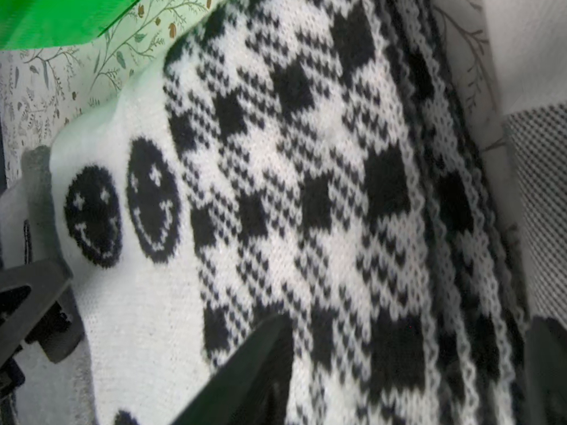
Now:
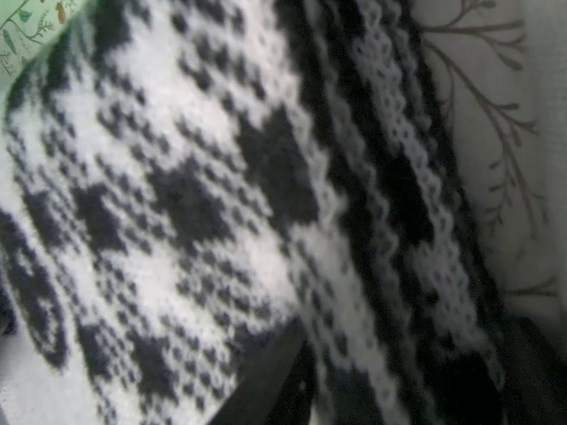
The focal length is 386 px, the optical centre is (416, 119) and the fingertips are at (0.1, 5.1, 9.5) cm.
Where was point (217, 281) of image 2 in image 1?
[305, 136]
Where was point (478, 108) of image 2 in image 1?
[460, 36]
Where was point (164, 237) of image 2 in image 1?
[274, 113]
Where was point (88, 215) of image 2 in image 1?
[223, 114]
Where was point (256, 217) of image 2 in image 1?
[331, 82]
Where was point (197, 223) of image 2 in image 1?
[295, 96]
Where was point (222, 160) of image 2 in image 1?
[319, 47]
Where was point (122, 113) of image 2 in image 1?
[262, 36]
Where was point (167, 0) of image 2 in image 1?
out of view
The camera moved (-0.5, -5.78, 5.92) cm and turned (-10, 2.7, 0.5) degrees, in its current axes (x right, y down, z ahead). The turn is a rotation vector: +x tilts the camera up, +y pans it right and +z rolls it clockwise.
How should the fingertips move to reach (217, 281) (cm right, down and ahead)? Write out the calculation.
Same point in image 1: (305, 136)
Lens distortion: small
Without the rotation = (305, 136) rotated by (10, -2.7, -0.5) degrees = (284, 69)
Shift in y = 69 - 281 = -212 px
Pixels from centre = 69 - 119 = -50 px
Depth = (focal length · move down - pixels from centre · move ahead) / shift = (386 · (-5.78) - (-50) · 5.92) / (-212) = (-2231.08 - (-296)) / (-212) = -1935.08 / (-212) = 9.1 cm
Right of the camera ≈ -4.7 cm
Down from the camera ≈ 3.6 cm
From the fingertips = (right, down, depth) - fingertips = (-4.7, 3.6, 9.1) - (0.1, 5.1, 9.5) = (-4.8, -1.5, -0.4) cm
Is that point where the fingertips would close? maybe
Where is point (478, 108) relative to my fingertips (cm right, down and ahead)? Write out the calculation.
Same point in image 1: (460, 36)
Lens distortion: small
Without the rotation = (460, 36) rotated by (10, -2.7, -0.5) degrees = (442, -38)
Shift in y = -38 - 108 = -146 px
Pixels from centre = -38 - 119 = -157 px
Depth = (focal length · move down - pixels from centre · move ahead) / shift = (386 · (-5.78) - (-157) · 5.92) / (-146) = (-2231.08 - (-929.44)) / (-146) = -1301.64 / (-146) = 8.9 cm
Right of the camera = (x - centre x) · depth / focal length = (478 - 416) · 8.9 / 386 = 1.4 cm
Down from the camera = (y - centre y) · depth / focal length = (108 - 119) · 8.9 / 386 = -0.3 cm
From the fingertips = (right, down, depth) - fingertips = (1.4, -0.3, 8.9) - (0.1, 5.1, 9.5) = (1.3, -5.4, -0.6) cm
Is that point where the fingertips would close? no
